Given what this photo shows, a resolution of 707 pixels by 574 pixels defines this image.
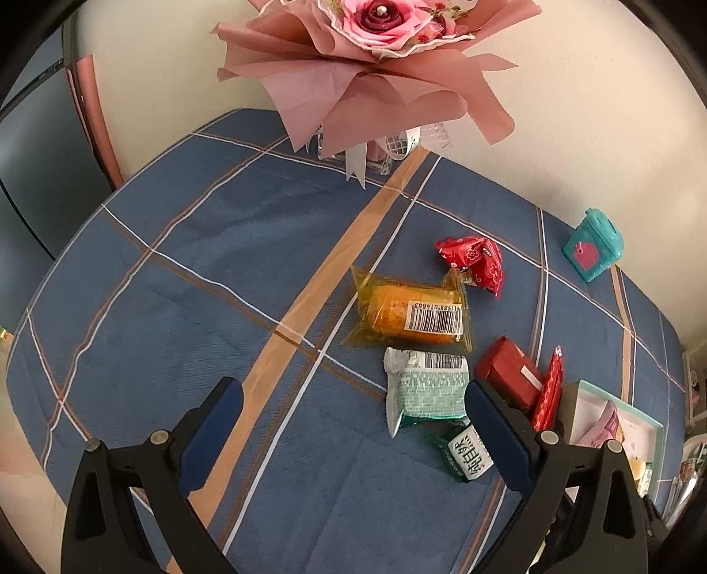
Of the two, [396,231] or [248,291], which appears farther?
[396,231]

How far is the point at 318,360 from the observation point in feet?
0.700

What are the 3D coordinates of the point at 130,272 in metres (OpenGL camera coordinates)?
(-0.251, 0.035, -0.230)

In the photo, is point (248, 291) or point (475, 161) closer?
point (248, 291)

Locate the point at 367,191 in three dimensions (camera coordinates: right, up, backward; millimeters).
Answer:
(19, 140, -318)

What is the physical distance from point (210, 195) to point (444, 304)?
11.99 inches

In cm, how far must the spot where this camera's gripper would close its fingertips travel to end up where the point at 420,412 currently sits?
7.9

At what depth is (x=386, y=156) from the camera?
0.347 metres

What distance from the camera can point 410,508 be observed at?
162 mm

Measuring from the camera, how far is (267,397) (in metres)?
0.194

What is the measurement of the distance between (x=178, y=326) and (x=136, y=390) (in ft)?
0.244

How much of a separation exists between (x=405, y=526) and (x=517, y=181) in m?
0.497

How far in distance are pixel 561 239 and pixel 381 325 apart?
1.218 feet

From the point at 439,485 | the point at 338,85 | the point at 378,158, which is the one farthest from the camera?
the point at 378,158

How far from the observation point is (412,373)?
0.190 m

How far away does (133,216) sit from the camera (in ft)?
0.887

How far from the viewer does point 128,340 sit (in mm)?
195

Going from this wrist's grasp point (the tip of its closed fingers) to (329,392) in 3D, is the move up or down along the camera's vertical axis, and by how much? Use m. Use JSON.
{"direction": "down", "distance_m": 0.034}

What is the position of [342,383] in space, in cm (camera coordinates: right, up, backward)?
(-0.8, -6.3, -20.7)

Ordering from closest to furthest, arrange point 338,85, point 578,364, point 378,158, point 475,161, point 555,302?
point 338,85
point 578,364
point 555,302
point 378,158
point 475,161

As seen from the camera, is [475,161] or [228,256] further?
[475,161]

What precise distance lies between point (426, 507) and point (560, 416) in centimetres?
16.3

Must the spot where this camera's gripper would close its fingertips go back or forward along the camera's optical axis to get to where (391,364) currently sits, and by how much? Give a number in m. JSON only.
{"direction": "forward", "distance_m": 0.076}

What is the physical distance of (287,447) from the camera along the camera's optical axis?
17.8 cm

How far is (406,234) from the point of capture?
0.944 ft

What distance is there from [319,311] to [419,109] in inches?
7.75

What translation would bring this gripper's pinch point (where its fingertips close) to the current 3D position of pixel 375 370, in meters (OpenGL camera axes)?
(0.019, -0.019, -0.084)
